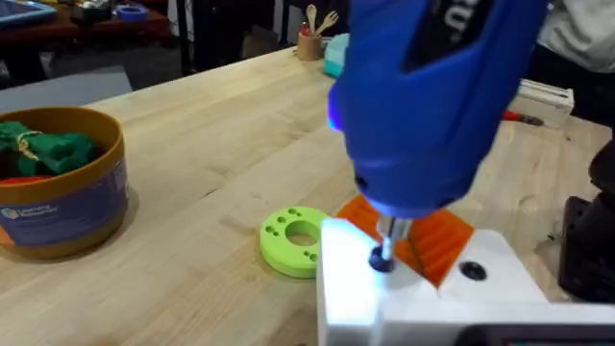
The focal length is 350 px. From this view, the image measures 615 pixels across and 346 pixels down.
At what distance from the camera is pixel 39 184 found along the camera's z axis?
0.27 metres

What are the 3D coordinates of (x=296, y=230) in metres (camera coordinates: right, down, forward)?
(-0.009, 0.058, 0.379)

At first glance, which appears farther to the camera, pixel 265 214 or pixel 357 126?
pixel 265 214

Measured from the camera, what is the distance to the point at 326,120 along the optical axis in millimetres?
604

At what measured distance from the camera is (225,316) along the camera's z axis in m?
0.30

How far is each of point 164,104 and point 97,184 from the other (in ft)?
1.02

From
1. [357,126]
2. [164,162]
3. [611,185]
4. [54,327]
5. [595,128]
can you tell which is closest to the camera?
[357,126]

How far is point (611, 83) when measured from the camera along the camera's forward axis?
0.91 meters

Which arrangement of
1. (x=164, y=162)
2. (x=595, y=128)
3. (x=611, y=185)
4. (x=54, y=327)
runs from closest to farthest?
(x=54, y=327) < (x=611, y=185) < (x=164, y=162) < (x=595, y=128)

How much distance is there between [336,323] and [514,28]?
7.6 centimetres

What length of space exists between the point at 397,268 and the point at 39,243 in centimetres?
32.5

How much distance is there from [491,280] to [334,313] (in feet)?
0.15

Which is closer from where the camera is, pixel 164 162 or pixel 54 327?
pixel 54 327

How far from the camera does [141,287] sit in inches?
12.21

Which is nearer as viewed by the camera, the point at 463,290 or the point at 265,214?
the point at 463,290

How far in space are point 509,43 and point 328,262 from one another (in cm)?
7.2

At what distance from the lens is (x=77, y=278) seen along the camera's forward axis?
31.2 cm

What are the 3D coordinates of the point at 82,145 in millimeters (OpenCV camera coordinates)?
(-210, -29, 331)

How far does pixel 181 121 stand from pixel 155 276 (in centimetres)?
29.0

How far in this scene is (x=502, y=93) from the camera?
74 millimetres

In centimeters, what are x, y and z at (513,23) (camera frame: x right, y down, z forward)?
(3.9, -2.9, 6.6)

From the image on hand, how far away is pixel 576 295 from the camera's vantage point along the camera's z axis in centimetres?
35.9

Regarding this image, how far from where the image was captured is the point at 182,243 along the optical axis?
0.35 metres
